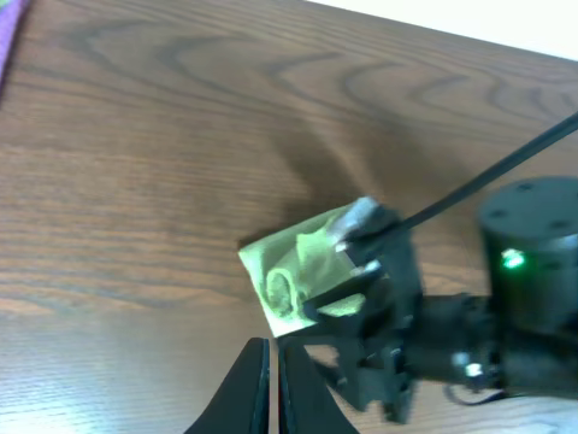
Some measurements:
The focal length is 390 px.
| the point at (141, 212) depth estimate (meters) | 0.359 |
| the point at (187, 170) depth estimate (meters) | 0.383 |
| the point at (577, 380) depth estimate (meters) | 0.206 |
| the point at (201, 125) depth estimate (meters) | 0.397 |
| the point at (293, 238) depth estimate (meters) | 0.386 |
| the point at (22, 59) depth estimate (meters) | 0.343 |
